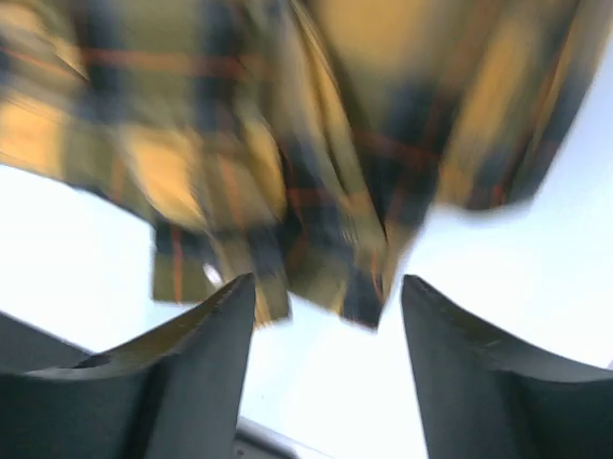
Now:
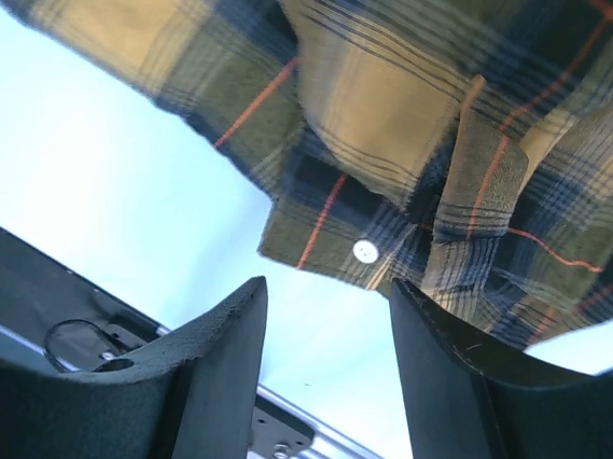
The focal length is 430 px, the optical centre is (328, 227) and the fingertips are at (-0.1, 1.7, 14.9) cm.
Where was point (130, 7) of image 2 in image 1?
[24, 129]
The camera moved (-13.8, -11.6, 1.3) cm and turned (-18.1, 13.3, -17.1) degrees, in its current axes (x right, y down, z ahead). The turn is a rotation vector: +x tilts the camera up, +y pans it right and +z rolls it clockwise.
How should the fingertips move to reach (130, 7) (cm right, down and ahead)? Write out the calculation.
Same point in image 1: (24, 129)
Lens distortion: small
Corrected for the turn = (24, 129) rotated by (18.1, -13.3, 17.1) degrees = (-158, -234)
Disparity in x = -158 − 130 = -288 px
Pixels from centre = -158 − 328 = -486 px
Depth = (focal length × move right − pixels from centre × move ahead) / disparity = (430 × (-13.8) − (-486) × 1.3) / (-288) = (-5934 − (-631.8)) / (-288) = -5302.2 / (-288) = 18.4 cm
Right of the camera = (x − centre x) × depth / focal length = (130 − 328) × 18.4 / 430 = -8.5 cm
Down from the camera = (y − centre y) × depth / focal length = (7 − 227) × 18.4 / 430 = -9.4 cm
From the fingertips = (right, down, depth) − fingertips = (-8.5, -9.4, 18.4) − (-0.1, 1.7, 14.9) = (-8.4, -11.1, 3.5) cm
If I closed now, would that point be between the fingertips? no
